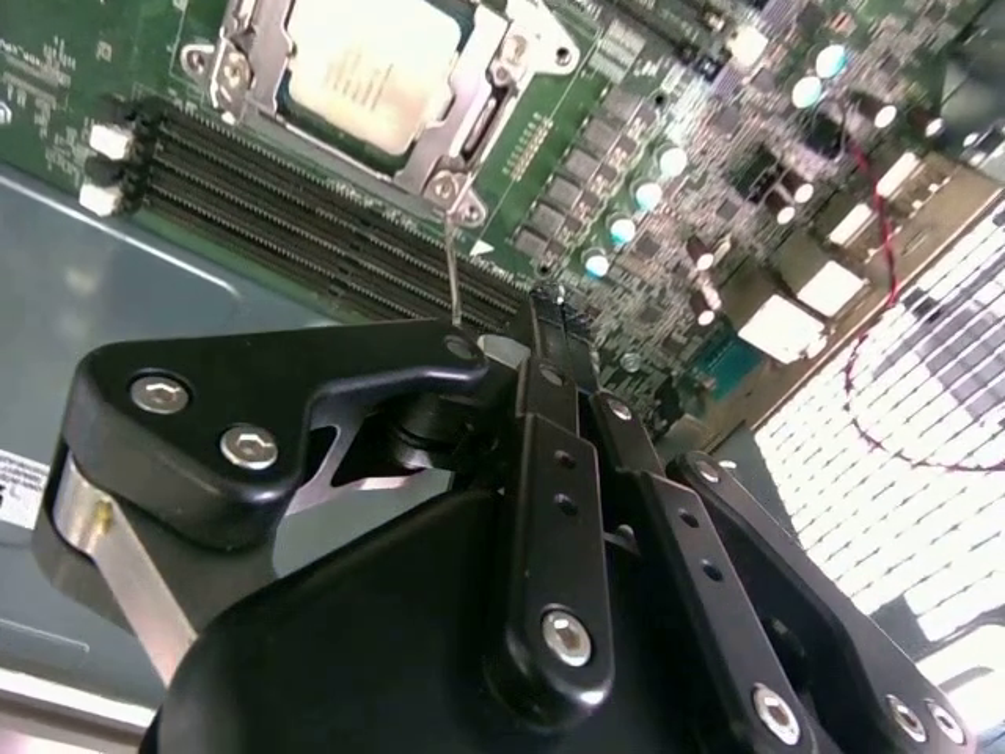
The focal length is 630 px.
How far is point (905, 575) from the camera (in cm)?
14.3
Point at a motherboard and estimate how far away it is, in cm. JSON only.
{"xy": [644, 157], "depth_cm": 19.7}
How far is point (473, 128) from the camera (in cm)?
18.8
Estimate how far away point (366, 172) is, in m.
0.199
